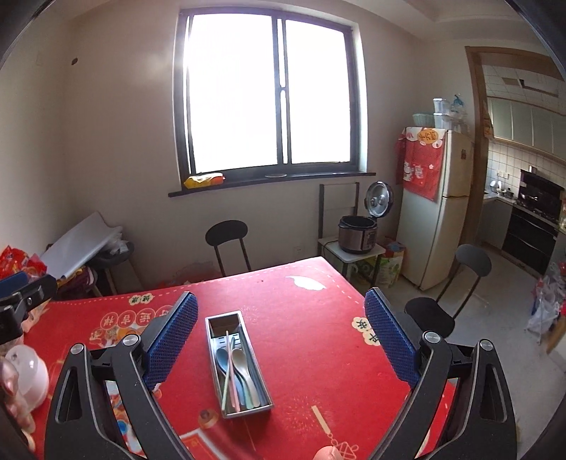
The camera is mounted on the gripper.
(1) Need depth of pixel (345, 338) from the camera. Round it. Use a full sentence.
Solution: Along the camera's viewing axis, pixel (345, 338) is 19 inches out.
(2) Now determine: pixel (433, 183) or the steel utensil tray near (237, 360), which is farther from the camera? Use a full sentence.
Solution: Between pixel (433, 183) and the steel utensil tray near (237, 360), the more distant from the lens is pixel (433, 183).
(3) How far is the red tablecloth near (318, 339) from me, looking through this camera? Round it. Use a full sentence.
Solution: The range from the camera to the red tablecloth near (318, 339) is 19 inches.
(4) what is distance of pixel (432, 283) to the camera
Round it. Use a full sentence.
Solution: The estimated depth of pixel (432, 283) from the camera is 64 inches.
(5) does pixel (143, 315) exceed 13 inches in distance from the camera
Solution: yes
